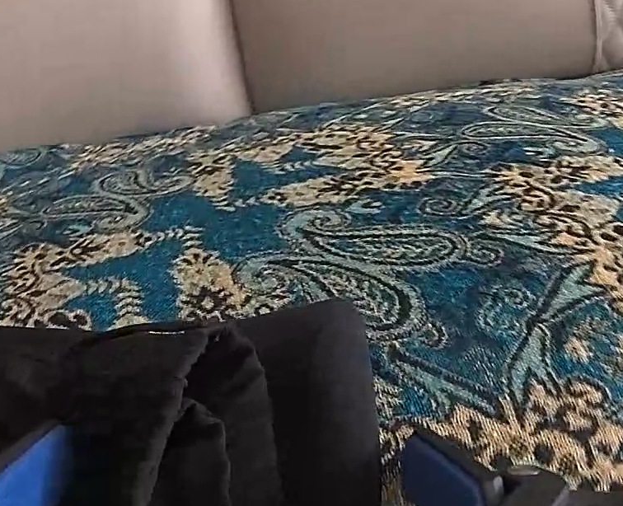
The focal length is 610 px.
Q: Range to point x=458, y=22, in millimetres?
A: ~464mm.
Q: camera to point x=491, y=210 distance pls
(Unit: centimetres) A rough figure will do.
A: ~24cm.
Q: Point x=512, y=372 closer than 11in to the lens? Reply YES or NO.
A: YES.
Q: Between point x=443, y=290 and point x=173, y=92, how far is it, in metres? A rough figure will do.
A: ~0.35m.
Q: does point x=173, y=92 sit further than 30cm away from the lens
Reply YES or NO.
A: YES.
